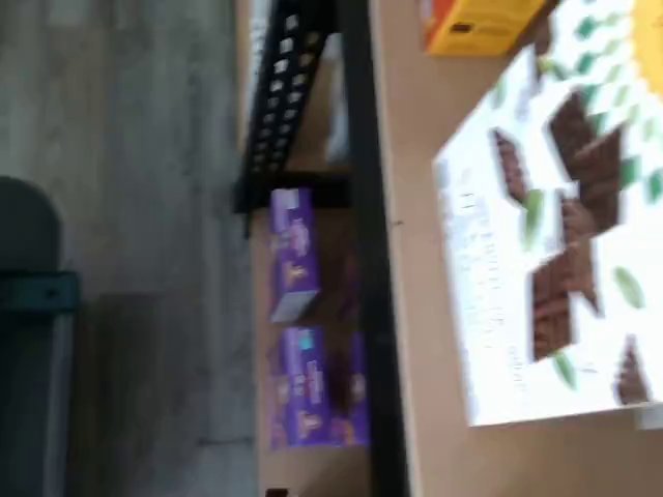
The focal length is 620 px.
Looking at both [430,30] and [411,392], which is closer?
[411,392]

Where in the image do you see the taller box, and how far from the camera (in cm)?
(560, 227), 22.6 cm

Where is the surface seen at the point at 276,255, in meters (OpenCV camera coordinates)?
(-0.084, -0.006, 0.813)

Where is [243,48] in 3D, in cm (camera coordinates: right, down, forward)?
(-17.5, -38.4, 113.8)

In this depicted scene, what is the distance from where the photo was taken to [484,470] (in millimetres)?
300

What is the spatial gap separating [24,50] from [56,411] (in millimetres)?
743

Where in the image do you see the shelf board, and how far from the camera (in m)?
(414, 330), 0.314 m

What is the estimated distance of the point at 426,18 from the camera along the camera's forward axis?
0.366 metres

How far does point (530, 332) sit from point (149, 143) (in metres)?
0.959

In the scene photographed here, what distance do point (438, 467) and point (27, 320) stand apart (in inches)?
19.77

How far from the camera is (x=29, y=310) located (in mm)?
616

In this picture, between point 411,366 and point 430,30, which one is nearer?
point 411,366

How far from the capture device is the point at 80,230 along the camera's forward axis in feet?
3.310

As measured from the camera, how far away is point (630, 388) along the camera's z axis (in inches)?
7.66

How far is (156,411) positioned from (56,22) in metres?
0.716

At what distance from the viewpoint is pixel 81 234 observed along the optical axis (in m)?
1.007

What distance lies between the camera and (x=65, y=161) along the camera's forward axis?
1.041 metres

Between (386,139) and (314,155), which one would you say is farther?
(314,155)

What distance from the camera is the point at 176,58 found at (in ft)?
3.781
